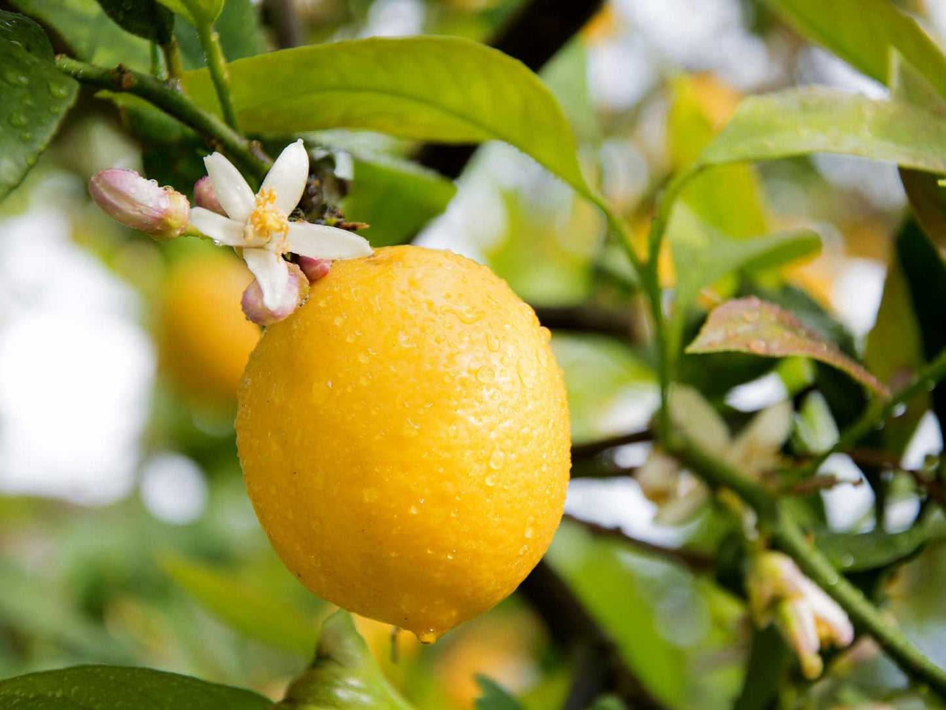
Jaw opening for the yellow lemon at pixel <407, 439>? 2.4 inches
open gripper how much for the twig at pixel <171, 108>? 0.2 inches
For the wet leaf at pixel <401, 97> and the cluster of buds at pixel <238, 224>, which is farther from the camera? the wet leaf
